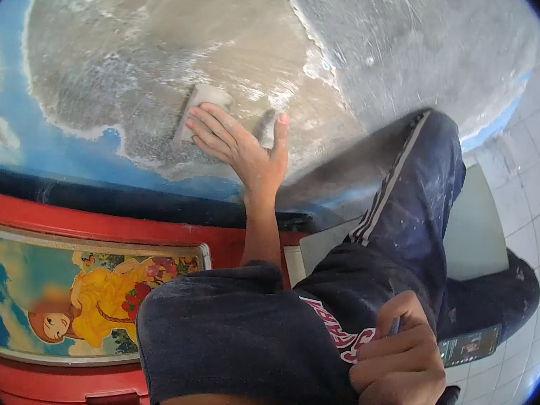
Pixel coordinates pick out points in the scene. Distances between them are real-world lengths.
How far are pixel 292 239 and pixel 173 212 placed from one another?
427 millimetres

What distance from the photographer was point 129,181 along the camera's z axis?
37.2 cm

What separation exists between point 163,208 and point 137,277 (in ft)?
0.757

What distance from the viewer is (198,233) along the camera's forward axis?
483 millimetres

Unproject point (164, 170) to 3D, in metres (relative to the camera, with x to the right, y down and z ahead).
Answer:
(-0.205, -0.062, 0.380)

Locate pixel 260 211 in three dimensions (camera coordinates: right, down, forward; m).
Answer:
(-0.016, 0.015, 0.344)

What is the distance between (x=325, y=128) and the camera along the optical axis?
37.2 centimetres

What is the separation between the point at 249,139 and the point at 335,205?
2.261 feet

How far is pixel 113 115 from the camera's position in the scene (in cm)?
21.3

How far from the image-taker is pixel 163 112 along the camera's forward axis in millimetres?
244

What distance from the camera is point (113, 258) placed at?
30.1 centimetres

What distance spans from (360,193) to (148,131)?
0.809 m

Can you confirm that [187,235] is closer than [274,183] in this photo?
No

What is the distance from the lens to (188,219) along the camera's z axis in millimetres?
571

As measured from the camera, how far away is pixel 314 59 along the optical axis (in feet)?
0.712

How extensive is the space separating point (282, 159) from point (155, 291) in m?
0.240

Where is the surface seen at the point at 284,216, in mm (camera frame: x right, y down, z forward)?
(54, 54, 827)

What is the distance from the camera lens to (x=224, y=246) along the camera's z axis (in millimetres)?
485

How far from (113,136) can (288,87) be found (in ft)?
0.864
